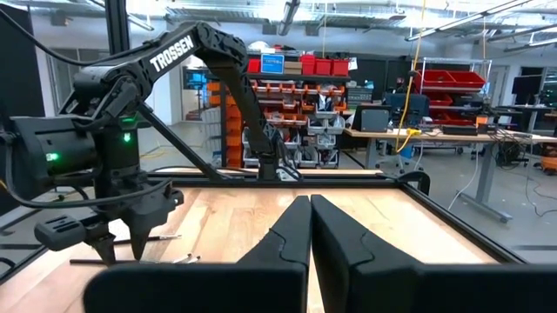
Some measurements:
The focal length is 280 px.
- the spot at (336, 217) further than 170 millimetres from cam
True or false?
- false
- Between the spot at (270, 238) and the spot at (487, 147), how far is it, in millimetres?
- approx. 3163 millimetres
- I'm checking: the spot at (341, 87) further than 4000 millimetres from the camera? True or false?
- false
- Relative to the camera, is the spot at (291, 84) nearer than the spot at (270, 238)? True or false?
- false
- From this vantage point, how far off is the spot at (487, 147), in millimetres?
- approx. 2580 millimetres
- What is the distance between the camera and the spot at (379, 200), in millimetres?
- approx. 688 millimetres
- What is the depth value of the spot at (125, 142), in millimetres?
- approx. 360 millimetres
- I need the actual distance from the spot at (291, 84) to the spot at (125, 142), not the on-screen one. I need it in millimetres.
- approx. 1980 millimetres
